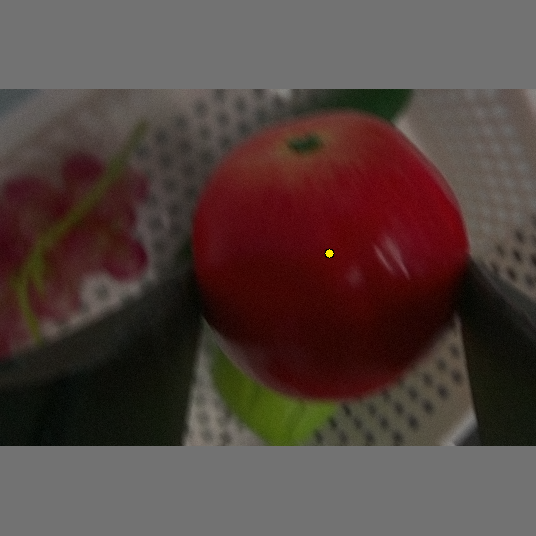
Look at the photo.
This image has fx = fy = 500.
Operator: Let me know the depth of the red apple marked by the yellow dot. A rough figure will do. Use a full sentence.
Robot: From where the picture was taken, the red apple marked by the yellow dot is about 0.12 m away.
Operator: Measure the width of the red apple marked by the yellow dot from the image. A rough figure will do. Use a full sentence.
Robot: From the image, the width of the red apple marked by the yellow dot is estimated at 0.07 m.
